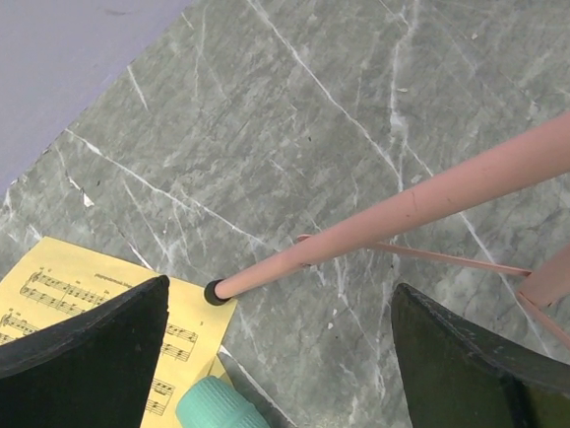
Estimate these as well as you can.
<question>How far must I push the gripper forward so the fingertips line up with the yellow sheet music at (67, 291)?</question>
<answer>Approximately 11.1 cm</answer>
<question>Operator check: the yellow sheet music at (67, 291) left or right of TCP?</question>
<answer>Left</answer>
